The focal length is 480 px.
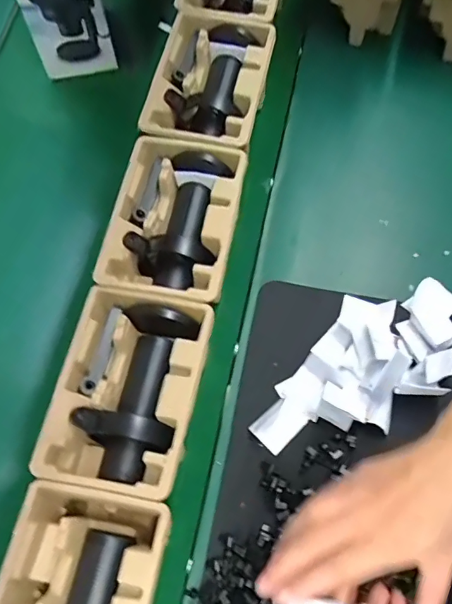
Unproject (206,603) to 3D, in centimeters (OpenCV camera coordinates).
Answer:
(-2.3, 33.8, 48.1)

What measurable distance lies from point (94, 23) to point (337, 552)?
0.852 m

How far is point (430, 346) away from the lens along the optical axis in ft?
1.930

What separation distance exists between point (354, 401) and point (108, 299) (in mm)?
321

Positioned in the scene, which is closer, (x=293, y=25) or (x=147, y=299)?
(x=147, y=299)

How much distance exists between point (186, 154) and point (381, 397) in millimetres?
403

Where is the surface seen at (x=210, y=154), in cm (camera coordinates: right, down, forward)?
(-1.7, -18.1, 67.3)

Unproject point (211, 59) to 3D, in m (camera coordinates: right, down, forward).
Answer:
(-0.016, -0.342, 0.786)

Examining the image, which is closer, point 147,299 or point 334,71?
point 147,299

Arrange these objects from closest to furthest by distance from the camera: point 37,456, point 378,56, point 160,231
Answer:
point 37,456 → point 160,231 → point 378,56

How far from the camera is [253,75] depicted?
0.723 m

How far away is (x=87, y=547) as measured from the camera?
481 millimetres

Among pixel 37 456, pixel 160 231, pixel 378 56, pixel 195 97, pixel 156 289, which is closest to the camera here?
pixel 37 456

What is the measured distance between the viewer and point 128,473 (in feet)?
1.638

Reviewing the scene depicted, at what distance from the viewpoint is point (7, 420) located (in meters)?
0.986

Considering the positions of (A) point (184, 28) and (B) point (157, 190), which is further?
(A) point (184, 28)

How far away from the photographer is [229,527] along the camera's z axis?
527mm

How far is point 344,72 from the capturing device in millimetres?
938

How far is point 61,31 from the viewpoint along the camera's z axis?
2.775ft

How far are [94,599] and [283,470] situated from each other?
0.248 meters

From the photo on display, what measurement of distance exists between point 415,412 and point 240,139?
1.375 feet

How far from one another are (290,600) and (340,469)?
12.06 inches

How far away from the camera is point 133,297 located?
0.577m
